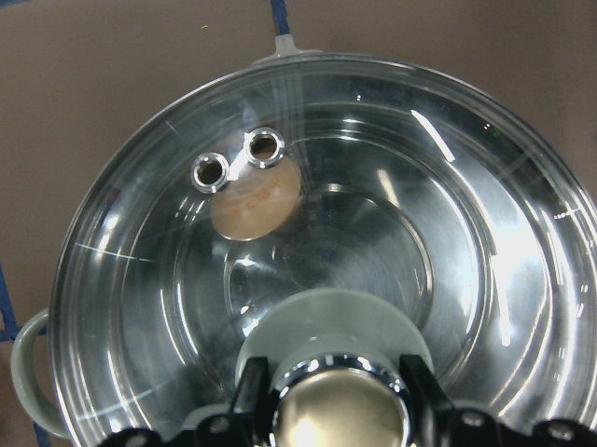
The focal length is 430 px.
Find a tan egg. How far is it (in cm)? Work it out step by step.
Pixel: (256, 204)
Endpoints: (221, 234), (296, 164)
Size in the image = √((296 - 221)² + (234 - 164)²) = 103 px
Real size ≈ 5.9 cm
Depth = focal length · real size / size in the image = 430 · 5.9 / 103 = 24.6 cm
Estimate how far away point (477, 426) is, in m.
0.106
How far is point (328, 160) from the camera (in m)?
0.249
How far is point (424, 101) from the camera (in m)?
0.197
